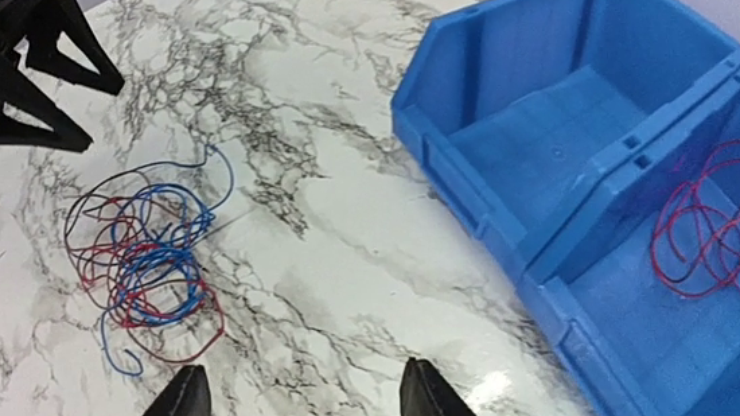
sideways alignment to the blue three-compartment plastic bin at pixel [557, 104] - 224 mm to the right
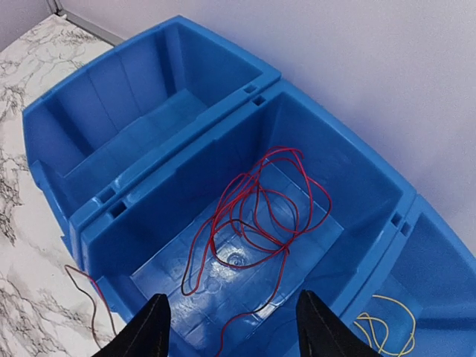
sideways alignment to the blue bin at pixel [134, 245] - 81 mm to the left
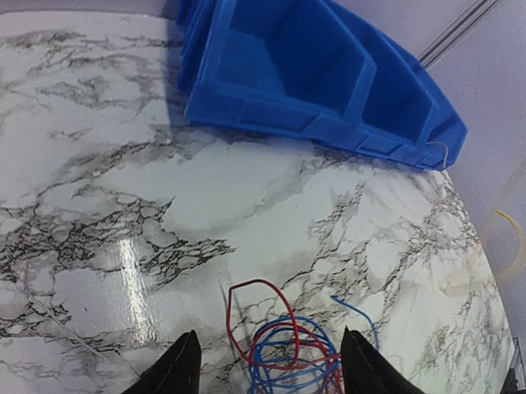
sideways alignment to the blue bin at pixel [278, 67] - 11 mm to the right
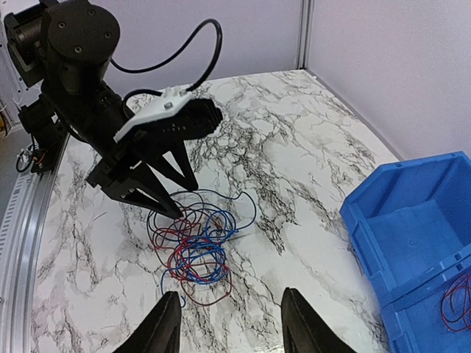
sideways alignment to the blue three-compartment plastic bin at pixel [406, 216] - 295 mm to the right
